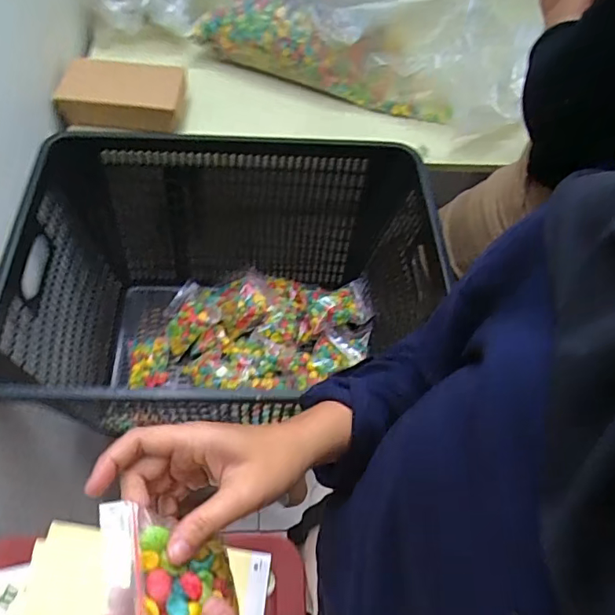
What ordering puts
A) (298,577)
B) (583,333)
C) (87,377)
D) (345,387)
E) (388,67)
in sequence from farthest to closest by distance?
1. (388,67)
2. (87,377)
3. (298,577)
4. (345,387)
5. (583,333)

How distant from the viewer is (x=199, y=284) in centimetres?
98.5

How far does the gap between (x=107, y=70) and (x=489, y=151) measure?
2.133 ft

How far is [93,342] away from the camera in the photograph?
2.675 feet

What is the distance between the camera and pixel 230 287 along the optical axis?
0.963 meters

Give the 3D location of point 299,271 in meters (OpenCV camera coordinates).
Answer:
(-0.017, -0.072, 1.009)

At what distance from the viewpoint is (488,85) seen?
0.895m

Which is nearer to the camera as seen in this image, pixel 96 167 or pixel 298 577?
pixel 298 577

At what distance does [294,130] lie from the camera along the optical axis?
978 millimetres

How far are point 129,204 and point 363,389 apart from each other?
2.094 ft

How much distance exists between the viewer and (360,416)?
345mm

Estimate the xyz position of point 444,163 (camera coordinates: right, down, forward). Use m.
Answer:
(0.223, -0.234, 0.840)

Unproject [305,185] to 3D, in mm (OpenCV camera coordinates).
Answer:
(-4, -203, 844)

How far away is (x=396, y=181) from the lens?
2.743ft

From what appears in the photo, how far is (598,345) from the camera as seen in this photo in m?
0.209

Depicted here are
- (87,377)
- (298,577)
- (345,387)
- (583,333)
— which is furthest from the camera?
(87,377)

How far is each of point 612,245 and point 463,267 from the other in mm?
520

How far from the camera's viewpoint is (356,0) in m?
0.819

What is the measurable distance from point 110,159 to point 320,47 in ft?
1.322

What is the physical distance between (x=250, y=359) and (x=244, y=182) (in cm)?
30.4

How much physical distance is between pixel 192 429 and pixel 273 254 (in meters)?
0.713

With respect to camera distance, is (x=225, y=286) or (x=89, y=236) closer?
(x=89, y=236)

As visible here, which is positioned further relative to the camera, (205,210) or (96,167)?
(205,210)
